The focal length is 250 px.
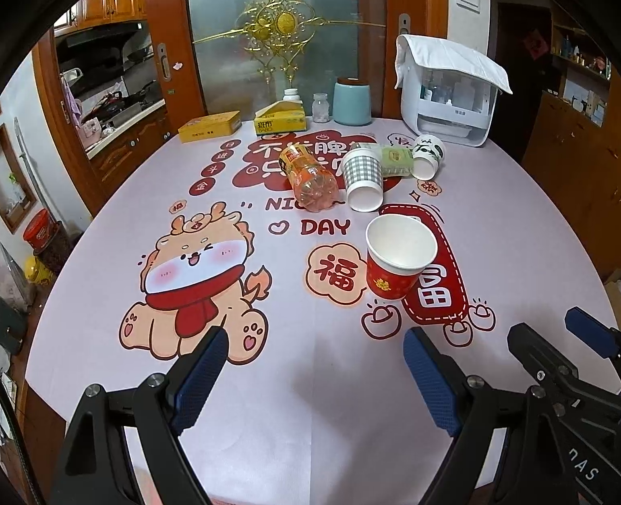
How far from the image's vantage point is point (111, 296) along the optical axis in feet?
0.922

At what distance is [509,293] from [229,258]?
0.390m

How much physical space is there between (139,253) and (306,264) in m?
0.278

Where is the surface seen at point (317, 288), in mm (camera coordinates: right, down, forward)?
(9, 41, 283)

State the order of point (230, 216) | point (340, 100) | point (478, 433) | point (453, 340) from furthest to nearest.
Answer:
1. point (340, 100)
2. point (230, 216)
3. point (453, 340)
4. point (478, 433)

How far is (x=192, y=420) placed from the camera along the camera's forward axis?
0.067 m

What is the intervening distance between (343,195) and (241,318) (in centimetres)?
25.5

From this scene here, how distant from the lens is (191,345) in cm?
23.7

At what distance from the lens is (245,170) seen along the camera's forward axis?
476 mm

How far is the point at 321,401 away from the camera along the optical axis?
0.198 metres

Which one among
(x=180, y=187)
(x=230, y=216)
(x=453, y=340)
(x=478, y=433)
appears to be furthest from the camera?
(x=180, y=187)

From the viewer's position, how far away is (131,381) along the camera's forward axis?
202 mm

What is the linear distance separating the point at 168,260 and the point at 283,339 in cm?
21.2

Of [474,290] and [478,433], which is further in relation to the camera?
[474,290]

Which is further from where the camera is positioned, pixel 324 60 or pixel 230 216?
pixel 324 60

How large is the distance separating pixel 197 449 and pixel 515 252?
0.506m

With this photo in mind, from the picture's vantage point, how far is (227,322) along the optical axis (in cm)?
25.6

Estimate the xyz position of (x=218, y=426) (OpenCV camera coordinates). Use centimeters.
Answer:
(-8.9, 16.3, 18.0)

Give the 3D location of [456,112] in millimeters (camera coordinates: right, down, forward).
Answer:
(377, -371, 490)

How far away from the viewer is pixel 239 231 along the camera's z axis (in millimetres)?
354

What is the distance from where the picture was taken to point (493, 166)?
505 millimetres

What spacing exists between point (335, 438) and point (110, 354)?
0.287 meters

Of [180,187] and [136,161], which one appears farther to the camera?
[136,161]
